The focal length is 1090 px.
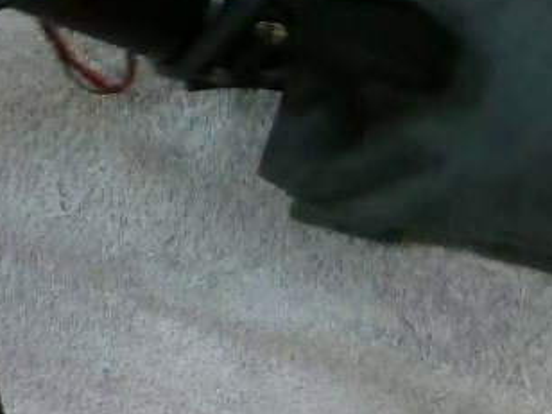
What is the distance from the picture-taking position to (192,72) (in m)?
0.370

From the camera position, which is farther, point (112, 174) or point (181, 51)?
point (112, 174)

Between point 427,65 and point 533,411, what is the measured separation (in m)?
0.131

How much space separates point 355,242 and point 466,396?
8.1 centimetres

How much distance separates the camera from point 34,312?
19.69 inches

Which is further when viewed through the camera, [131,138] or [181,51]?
[131,138]

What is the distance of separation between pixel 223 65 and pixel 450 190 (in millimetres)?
103

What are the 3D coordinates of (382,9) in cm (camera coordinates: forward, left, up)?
(38.2, -3.7, 7.0)

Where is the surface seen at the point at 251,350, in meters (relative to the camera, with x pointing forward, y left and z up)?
(0.448, 0.010, -0.059)

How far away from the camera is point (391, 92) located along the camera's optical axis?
1.351 feet

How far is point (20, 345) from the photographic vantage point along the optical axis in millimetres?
495

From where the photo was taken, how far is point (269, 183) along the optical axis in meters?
0.477

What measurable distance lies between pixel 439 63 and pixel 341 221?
0.075m

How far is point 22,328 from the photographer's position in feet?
1.636

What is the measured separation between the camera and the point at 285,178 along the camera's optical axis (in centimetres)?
44.0

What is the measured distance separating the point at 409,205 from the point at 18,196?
0.204 m

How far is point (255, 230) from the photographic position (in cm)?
47.0

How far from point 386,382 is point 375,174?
80mm

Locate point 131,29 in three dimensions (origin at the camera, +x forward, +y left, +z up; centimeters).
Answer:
(35.9, 4.6, 5.8)

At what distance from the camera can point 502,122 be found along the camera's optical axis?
0.410m

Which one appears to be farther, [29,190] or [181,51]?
[29,190]
